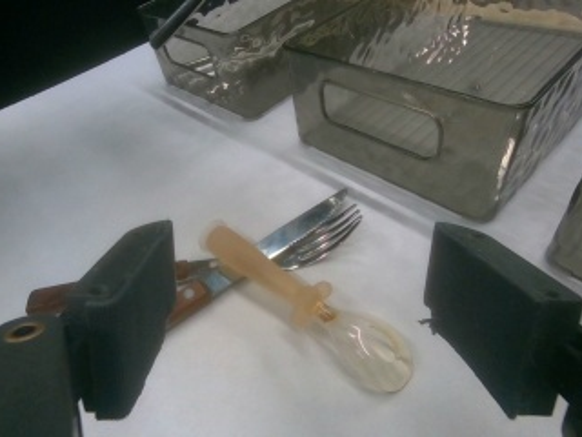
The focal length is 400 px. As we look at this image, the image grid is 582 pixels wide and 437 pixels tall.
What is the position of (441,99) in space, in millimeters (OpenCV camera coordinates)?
(72, -58, 196)

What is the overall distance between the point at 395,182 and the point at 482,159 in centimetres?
6.2

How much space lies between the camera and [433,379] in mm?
177

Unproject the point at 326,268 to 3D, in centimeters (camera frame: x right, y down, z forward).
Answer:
(2.0, 2.8, 22.5)

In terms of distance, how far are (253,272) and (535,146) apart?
168mm

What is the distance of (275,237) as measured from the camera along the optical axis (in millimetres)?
236

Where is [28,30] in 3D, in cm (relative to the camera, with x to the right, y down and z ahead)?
(-61.5, -44.1, 88.0)

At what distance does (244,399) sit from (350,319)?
2.43 inches

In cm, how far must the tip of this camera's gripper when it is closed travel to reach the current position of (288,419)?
10.0

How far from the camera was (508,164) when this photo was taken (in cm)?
20.3

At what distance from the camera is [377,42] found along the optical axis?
0.330 metres

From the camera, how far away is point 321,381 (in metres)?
0.182

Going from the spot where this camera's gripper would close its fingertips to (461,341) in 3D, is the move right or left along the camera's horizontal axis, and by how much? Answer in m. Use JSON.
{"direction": "right", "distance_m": 0.036}

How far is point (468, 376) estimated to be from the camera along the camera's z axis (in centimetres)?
17.6

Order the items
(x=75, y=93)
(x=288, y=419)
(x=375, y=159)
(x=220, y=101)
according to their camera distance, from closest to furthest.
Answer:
1. (x=288, y=419)
2. (x=375, y=159)
3. (x=220, y=101)
4. (x=75, y=93)

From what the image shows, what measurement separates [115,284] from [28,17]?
1.097 metres

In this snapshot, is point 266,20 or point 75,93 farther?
point 75,93

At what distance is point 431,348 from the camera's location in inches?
7.32

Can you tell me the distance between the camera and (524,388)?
7.3cm

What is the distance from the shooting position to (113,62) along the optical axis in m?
0.482

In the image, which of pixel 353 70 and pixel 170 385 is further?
pixel 353 70

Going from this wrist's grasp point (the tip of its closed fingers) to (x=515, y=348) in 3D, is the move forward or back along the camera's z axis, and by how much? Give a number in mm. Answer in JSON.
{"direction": "back", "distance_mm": 39}

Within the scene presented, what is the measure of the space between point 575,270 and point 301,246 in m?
0.135

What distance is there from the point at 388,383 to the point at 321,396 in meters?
0.030

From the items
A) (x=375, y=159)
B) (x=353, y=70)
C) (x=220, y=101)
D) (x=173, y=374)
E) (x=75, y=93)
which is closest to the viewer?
(x=173, y=374)

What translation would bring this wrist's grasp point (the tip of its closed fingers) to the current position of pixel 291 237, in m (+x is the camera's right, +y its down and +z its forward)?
(-0.001, 0.005, 0.122)

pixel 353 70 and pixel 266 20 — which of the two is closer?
pixel 353 70
